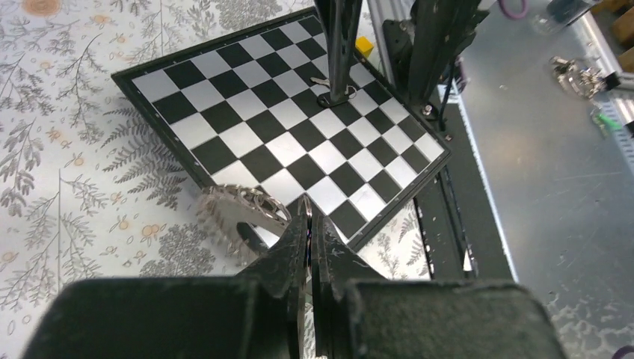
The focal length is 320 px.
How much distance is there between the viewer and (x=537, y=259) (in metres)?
0.449

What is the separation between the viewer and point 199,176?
0.328m

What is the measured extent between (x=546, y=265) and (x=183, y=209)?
19.25 inches

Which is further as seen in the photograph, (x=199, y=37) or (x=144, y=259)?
(x=199, y=37)

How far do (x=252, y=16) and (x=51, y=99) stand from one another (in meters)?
0.286

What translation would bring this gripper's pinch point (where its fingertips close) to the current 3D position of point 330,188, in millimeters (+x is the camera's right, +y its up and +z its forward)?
(16, 12, 216)

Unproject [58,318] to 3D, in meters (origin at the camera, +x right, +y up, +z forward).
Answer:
(-0.025, -0.013, 0.031)

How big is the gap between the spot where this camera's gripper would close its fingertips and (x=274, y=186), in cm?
20.2

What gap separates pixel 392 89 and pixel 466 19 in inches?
5.14

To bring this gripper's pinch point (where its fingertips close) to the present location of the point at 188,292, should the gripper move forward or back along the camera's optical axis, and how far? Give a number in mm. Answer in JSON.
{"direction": "back", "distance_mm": 117}

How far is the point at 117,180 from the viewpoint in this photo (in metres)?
0.348

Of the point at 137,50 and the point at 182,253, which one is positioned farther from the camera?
the point at 137,50

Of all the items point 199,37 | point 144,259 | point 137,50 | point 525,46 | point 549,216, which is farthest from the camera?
point 525,46

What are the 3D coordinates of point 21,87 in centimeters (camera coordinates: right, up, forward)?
(-33.5, 10.8, 35.9)

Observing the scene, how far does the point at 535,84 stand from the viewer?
60.1 centimetres

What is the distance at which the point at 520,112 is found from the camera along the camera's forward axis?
1.832ft

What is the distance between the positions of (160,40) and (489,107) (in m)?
0.520

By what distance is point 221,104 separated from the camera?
37.2cm

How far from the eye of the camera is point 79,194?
0.333m

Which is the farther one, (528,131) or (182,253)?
(528,131)

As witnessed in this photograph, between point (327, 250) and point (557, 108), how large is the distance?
679 mm

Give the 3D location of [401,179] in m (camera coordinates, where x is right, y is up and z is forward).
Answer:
(0.104, 0.004, 0.404)

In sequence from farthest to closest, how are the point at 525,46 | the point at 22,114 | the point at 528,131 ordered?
1. the point at 525,46
2. the point at 528,131
3. the point at 22,114

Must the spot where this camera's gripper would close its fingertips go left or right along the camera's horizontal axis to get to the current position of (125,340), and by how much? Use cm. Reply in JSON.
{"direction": "left", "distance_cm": 1.6}

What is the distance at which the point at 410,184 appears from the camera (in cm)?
40.6

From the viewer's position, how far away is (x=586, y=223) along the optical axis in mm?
500

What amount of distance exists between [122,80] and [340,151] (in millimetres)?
259
